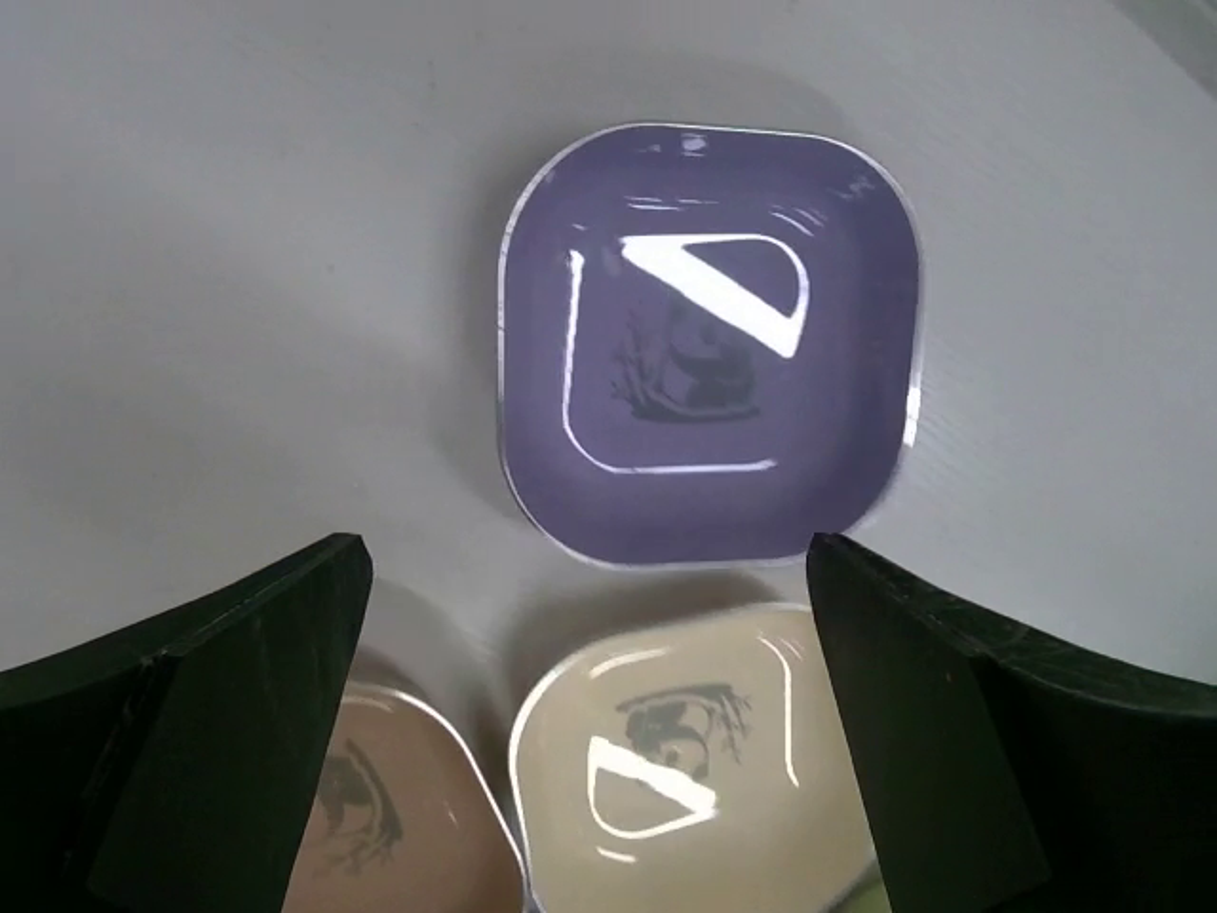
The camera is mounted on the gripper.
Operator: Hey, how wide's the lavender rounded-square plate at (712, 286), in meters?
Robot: Approximately 0.141 meters.
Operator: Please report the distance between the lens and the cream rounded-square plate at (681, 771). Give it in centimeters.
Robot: That's 31.3 centimeters.
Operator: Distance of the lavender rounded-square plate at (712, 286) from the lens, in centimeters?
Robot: I'd estimate 26.6 centimeters.
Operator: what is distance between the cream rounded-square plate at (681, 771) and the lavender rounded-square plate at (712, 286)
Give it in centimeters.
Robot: Somewhere around 19.8 centimeters.
